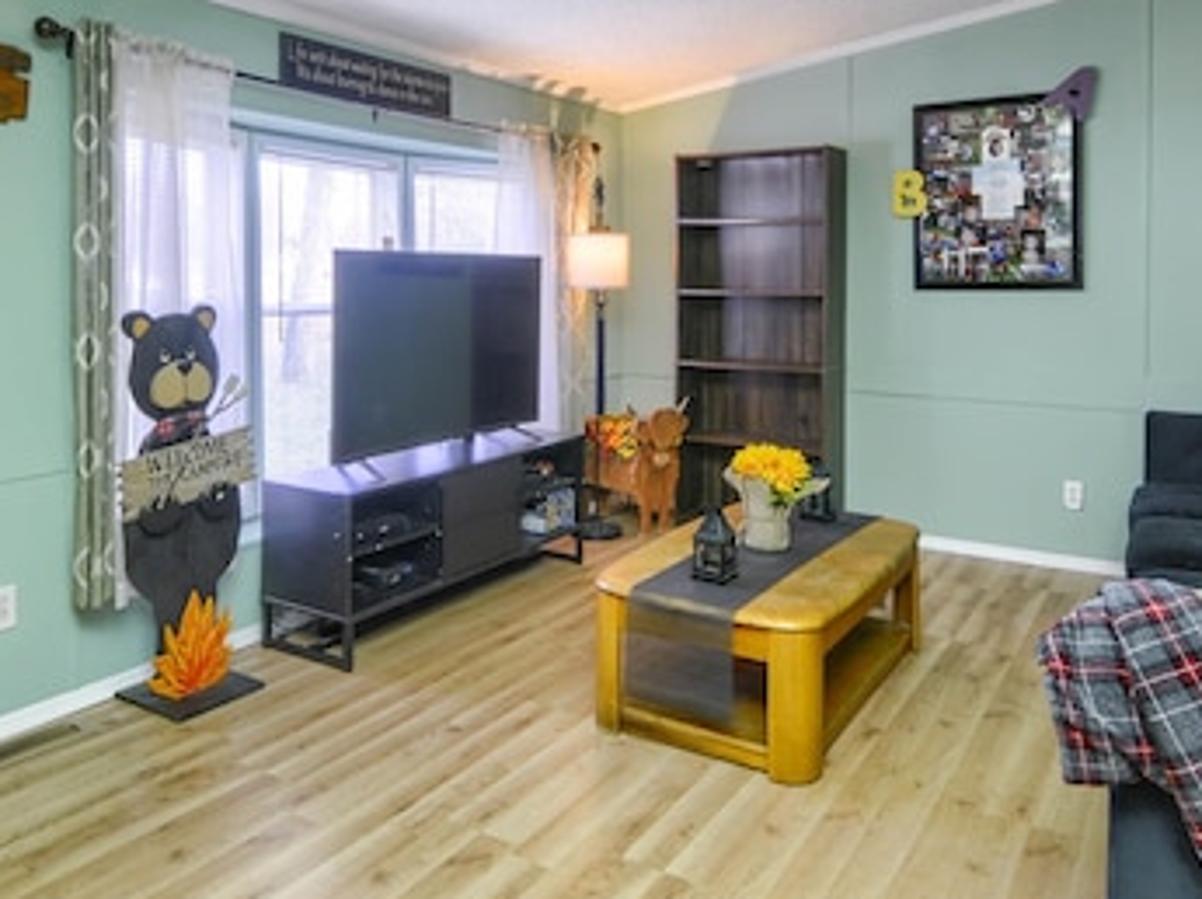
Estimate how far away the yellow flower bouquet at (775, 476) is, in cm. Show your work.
Edges: (727, 468), (818, 478)
True size ≈ 27.5 cm
Apparent size = √((818 - 727)² + (478 - 468)²) = 92 px
Focal length ≈ 1010 px
Depth = focal length × true size / apparent size = 1010 × 27.5 / 92 = 301.9 cm
